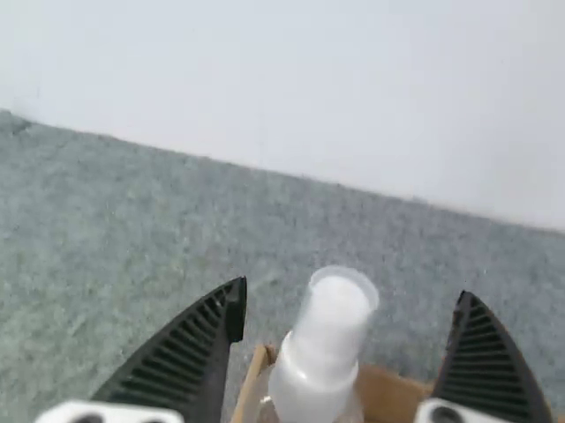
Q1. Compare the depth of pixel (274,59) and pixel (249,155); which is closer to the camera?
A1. Pixel (274,59).

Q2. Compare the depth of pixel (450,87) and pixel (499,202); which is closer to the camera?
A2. Pixel (450,87).

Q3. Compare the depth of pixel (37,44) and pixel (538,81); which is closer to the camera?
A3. Pixel (538,81).

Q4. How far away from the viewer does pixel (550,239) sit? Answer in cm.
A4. 38.1 cm.

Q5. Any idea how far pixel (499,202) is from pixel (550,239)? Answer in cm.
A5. 5.6 cm.

